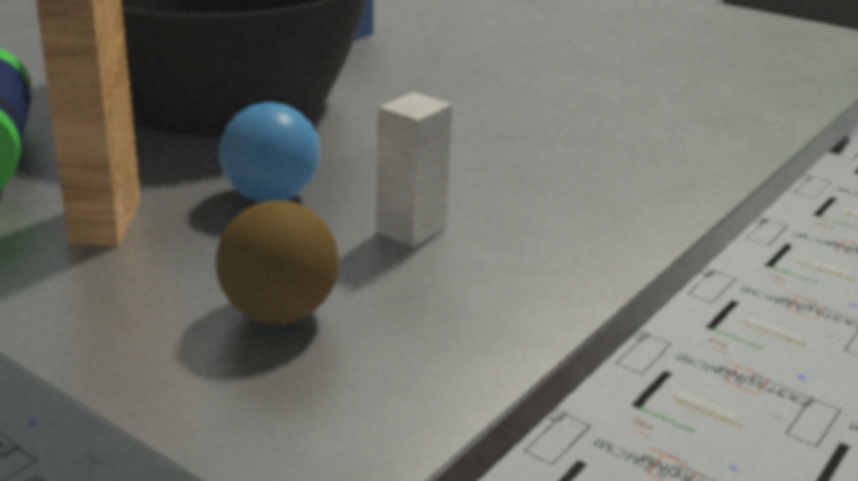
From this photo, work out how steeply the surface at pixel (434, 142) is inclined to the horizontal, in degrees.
90 degrees

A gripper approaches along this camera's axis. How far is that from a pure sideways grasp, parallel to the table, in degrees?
28 degrees

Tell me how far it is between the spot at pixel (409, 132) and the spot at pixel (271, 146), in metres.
0.10m

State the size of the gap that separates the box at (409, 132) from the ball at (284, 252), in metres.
0.08m

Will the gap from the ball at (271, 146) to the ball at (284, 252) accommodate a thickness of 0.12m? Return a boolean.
False

